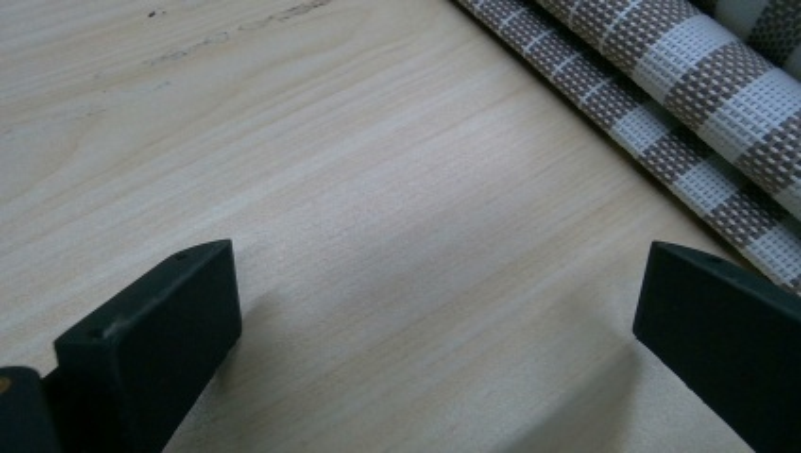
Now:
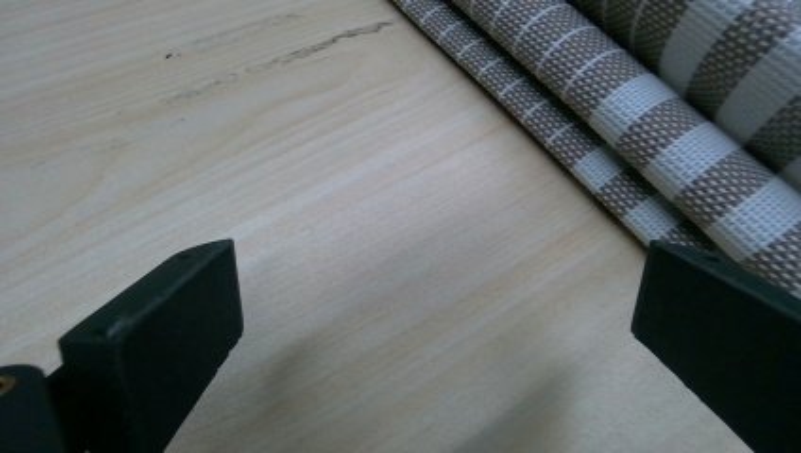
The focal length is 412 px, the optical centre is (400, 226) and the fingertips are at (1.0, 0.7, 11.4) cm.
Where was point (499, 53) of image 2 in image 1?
[523, 3]
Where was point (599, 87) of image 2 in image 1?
[646, 31]
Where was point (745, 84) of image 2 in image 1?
out of view
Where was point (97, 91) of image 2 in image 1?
[72, 53]
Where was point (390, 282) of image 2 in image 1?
[403, 260]
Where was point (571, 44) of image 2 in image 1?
out of view
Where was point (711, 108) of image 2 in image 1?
[782, 52]
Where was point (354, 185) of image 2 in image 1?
[361, 153]
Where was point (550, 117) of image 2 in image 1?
[584, 73]
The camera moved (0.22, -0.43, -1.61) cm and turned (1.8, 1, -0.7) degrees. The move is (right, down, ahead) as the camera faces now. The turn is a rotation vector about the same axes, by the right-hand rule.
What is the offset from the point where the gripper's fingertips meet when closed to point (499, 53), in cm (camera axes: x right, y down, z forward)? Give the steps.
Same point in image 1: (523, 3)
Lens distortion: small
Without the rotation = (523, 3) rotated by (-1.8, -1, 0.7) degrees = (516, 22)
Shift in y = 22 − 53 = -31 px
Pixels from centre = 22 − 226 = -204 px
Depth = (focal length × move down − pixels from centre × move ahead) ÷ shift = (412 × (-0.43) − (-204) × (-1.61)) ÷ (-31) = (-177.16 − 328.44) ÷ (-31) = -505.6 ÷ (-31) = 16.3 cm
Right of the camera = (x − centre x) × depth ÷ focal length = (499 − 400) × 16.3 ÷ 412 = 3.9 cm
Down from the camera = (y − centre y) × depth ÷ focal length = (53 − 226) × 16.3 ÷ 412 = -6.8 cm
Offset = (right, down, depth) − fingertips = (3.9, -6.8, 16.3) − (1.0, 0.7, 11.4) = (2.9, -7.5, 4.9) cm
Would the fingertips close on that exact spot? no
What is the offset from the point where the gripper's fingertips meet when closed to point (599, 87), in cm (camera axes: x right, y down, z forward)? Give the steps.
Same point in image 1: (646, 31)
Lens distortion: small
Without the rotation = (646, 31) rotated by (-1.8, -1, 0.7) degrees = (635, 51)
Shift in x = 635 − 599 = 36 px
Pixels from centre = 635 − 400 = 235 px
Depth = (focal length × move right − pixels from centre × move ahead) ÷ shift = (412 × 0.22 − 235 × (-1.61)) ÷ 36 = (90.64 − (-378.35)) ÷ 36 = 468.99 ÷ 36 = 13.0 cm
Right of the camera = (x − centre x) × depth ÷ focal length = (599 − 400) × 13.0 ÷ 412 = 6.3 cm
Down from the camera = (y − centre y) × depth ÷ focal length = (87 − 226) × 13.0 ÷ 412 = -4.4 cm
Offset = (right, down, depth) − fingertips = (6.3, -4.4, 13.0) − (1.0, 0.7, 11.4) = (5.3, -5.1, 1.6) cm
Would the fingertips close on that exact spot? no
